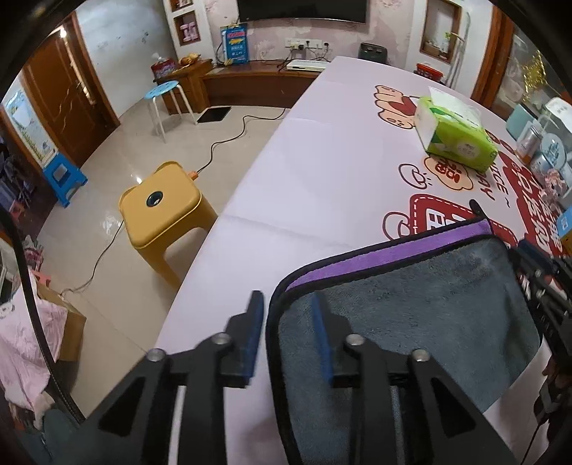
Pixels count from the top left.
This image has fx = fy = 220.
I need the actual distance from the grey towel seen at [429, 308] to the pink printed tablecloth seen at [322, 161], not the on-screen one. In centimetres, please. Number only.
19.8

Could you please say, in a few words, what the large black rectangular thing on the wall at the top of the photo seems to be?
A television screen

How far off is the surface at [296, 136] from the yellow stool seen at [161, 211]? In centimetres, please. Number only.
54.0

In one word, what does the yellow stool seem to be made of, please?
Plastic

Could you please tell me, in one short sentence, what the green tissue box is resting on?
The green tissue box is on the table covered with a printed cloth.

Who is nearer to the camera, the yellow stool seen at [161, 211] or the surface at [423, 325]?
surface at [423, 325]

